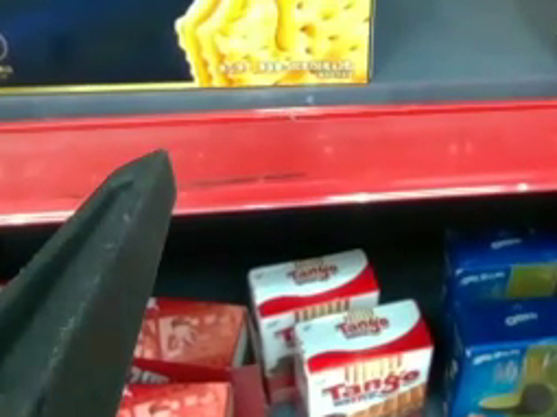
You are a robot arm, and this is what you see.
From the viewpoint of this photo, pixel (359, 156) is 30 cm away.
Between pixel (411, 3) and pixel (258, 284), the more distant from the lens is pixel (258, 284).
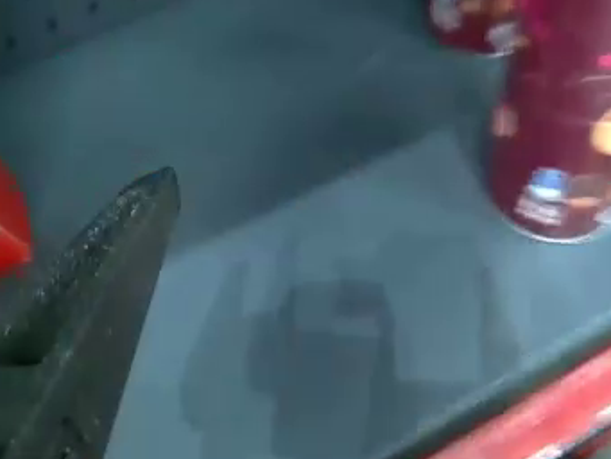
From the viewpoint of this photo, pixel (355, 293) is 25 cm away.
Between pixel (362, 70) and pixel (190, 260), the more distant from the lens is pixel (362, 70).
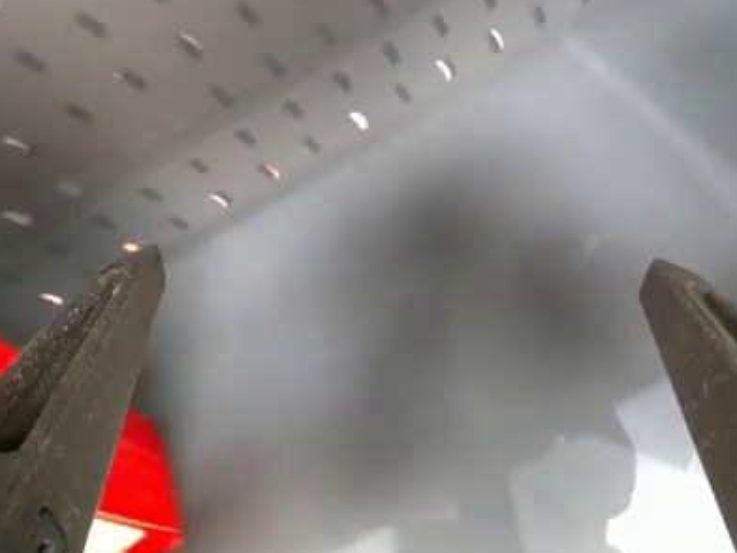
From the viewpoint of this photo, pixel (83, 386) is 9 cm away.
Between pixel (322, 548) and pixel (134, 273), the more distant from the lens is pixel (322, 548).
